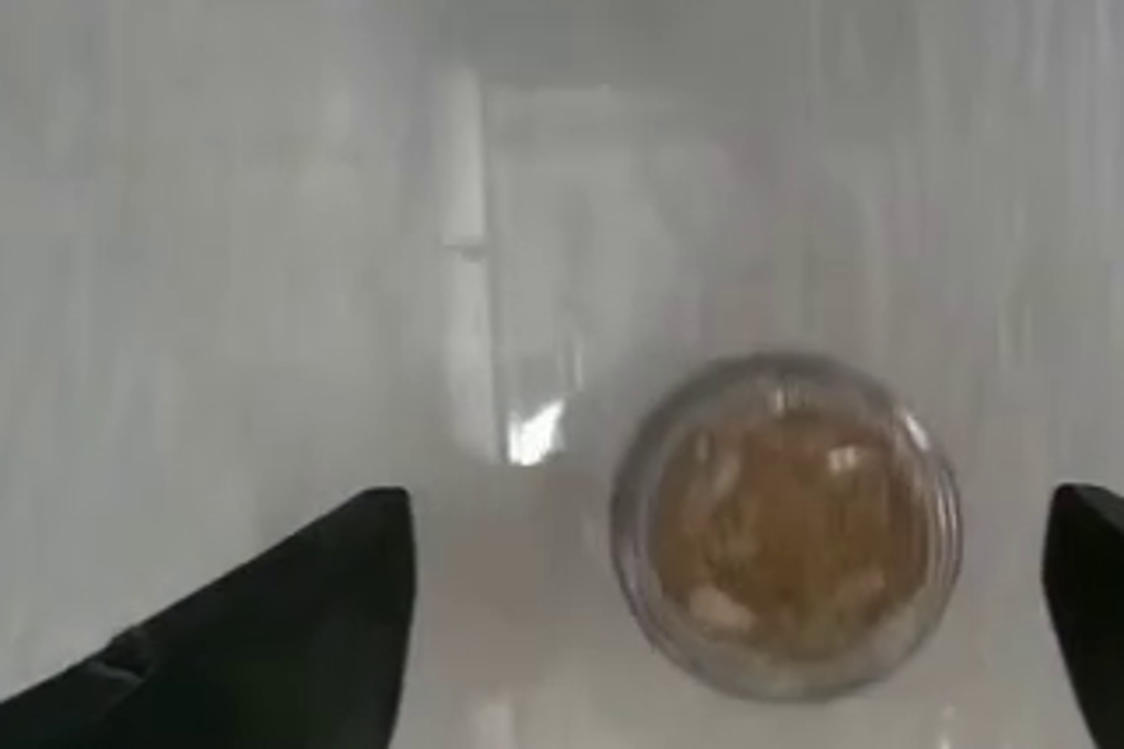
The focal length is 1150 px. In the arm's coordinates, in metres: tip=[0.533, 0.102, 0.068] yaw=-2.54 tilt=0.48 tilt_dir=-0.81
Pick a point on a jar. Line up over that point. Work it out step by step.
Jar: pixel (786, 526)
Going straight down, the gripper lands at: (757, 546)
Gap right in the picture ≈ 0.004 m
Gap up in the picture ≈ 0.002 m
Picture right, in the arm's axes = (cos(yaw), sin(yaw)) = (cos(-2.54), sin(-2.54)) = (-0.824, -0.566)
Picture up, in the arm's axes = (-sin(yaw), cos(yaw)) = (0.566, -0.824)
Move = gap right × picture right + gap up × picture up = 0.004 × (-0.824, -0.566) + 0.002 × (0.566, -0.824) = (-0.002, -0.004) m
New position = tip + move = (0.533, 0.102) + (-0.002, -0.004) = (0.531, 0.098) m
Length of the move = √((-0.002)² + (-0.004)²) = 0.004 m
Lined up already (within 0.02 m)? 0.004 < 0.02, so yes
